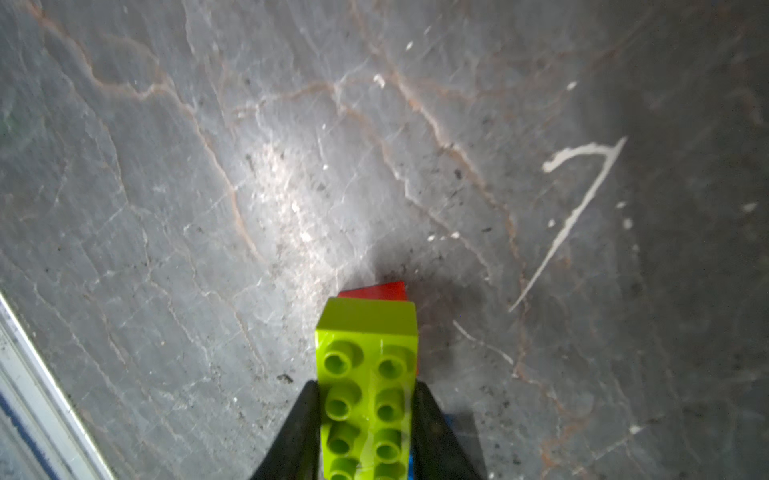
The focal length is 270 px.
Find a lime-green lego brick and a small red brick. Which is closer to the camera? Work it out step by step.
Lime-green lego brick: pixel (366, 373), depth ≈ 8.4 cm
Small red brick: pixel (383, 291), depth ≈ 11.5 cm
Comparison: 8.4 < 11.5
Closer: lime-green lego brick
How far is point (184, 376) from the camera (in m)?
0.160
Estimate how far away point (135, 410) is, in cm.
17.9
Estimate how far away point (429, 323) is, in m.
0.120
